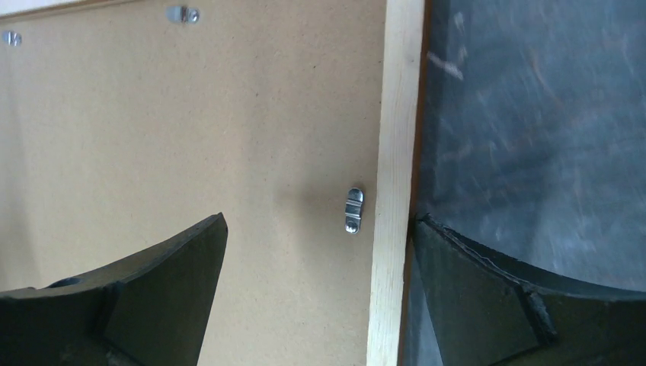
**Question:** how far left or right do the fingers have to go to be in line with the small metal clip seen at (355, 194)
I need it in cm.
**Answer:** Best guess: 1.8cm right.

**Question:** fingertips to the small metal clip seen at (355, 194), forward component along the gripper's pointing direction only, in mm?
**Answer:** Around 18mm to go.

